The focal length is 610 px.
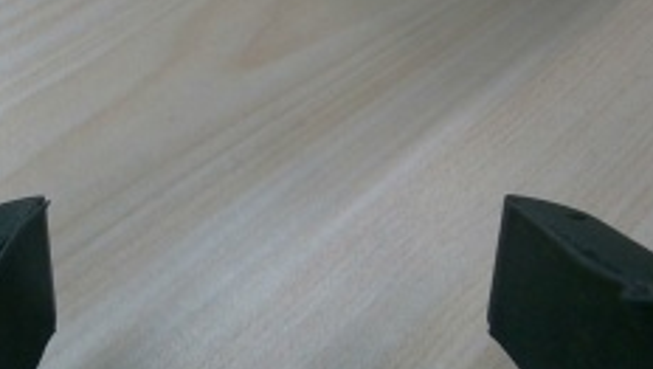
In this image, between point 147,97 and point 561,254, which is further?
point 147,97

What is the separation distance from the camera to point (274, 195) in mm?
146

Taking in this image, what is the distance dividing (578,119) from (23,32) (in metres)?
0.155

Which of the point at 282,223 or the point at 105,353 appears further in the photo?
the point at 282,223

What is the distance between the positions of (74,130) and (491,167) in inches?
4.13

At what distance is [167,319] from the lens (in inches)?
4.88

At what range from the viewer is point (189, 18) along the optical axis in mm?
177

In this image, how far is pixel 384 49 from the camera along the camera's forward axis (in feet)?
0.590

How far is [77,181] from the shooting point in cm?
13.9

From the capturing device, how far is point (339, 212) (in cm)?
14.6

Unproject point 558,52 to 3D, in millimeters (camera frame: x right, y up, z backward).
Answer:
(66, 38, -189)

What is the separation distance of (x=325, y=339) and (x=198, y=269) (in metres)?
0.031

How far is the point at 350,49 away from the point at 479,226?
0.063 m

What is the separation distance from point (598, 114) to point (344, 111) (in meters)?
0.068

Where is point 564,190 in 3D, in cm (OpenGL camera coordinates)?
(5.7, -0.1, -16.0)

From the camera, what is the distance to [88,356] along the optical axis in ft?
0.383

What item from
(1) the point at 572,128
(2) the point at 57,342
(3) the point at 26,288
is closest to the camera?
(3) the point at 26,288

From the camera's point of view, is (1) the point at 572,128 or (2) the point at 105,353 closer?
(2) the point at 105,353

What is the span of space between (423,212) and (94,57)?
97 mm

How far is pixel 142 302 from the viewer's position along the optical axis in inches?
4.92

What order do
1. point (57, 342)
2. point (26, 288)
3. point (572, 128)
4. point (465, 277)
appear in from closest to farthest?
point (26, 288), point (57, 342), point (465, 277), point (572, 128)

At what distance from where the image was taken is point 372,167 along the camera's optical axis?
155 mm

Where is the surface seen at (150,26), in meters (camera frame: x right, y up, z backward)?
(-0.051, 0.046, -0.173)
